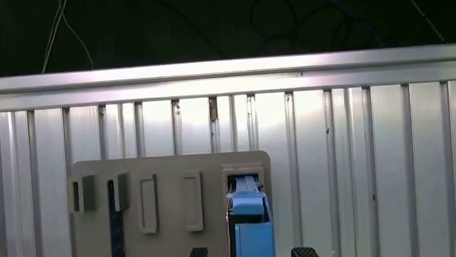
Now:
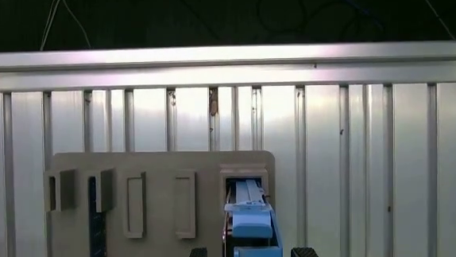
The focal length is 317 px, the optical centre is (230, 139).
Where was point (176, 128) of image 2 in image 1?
[181, 134]
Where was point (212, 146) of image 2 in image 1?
[214, 148]
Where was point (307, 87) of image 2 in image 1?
[294, 92]
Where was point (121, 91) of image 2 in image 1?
[131, 104]
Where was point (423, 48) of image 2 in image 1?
[394, 53]
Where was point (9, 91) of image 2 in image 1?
[32, 109]
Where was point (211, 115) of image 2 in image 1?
[212, 122]
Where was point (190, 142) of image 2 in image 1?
[194, 146]
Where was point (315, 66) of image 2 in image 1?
[301, 74]
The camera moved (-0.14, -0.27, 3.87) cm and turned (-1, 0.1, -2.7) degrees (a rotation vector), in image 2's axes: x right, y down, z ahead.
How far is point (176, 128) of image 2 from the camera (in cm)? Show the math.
Match in image 1: (181, 134)
Lens distortion: small
Without the rotation = (181, 134) rotated by (1, -0.1, 2.7) degrees = (181, 126)
Disparity in x = 181 − 176 = 5 px, too small to triangulate
Depth ≈ 29.5 cm
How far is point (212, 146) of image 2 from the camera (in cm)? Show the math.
Match in image 1: (214, 148)
Lens distortion: small
Without the rotation = (214, 148) rotated by (1, -0.1, 2.7) degrees = (213, 142)
Disparity in y = 142 − 146 = -4 px, too small to triangulate
Depth ≈ 29.5 cm
